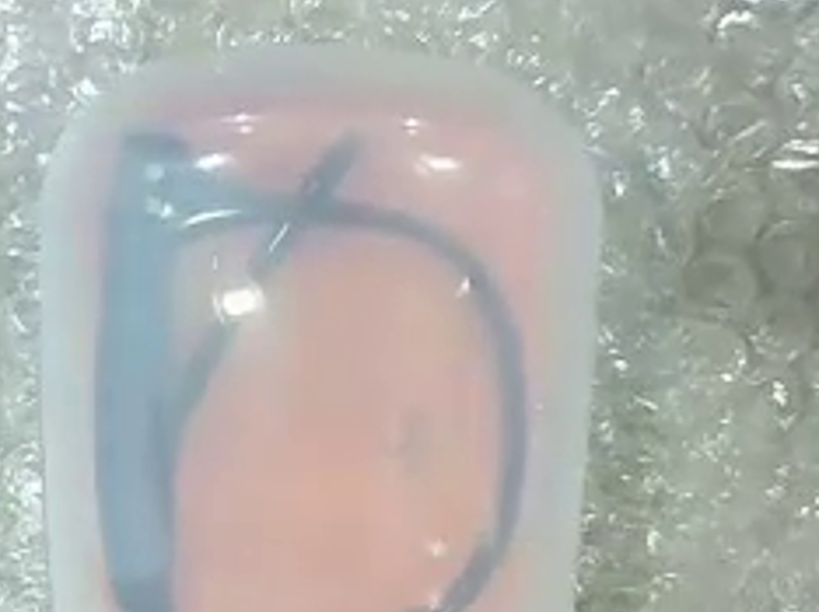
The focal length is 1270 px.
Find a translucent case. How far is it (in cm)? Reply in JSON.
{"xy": [316, 257], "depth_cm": 13.7}
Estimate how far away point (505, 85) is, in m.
0.14
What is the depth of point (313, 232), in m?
0.14
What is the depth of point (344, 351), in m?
0.14
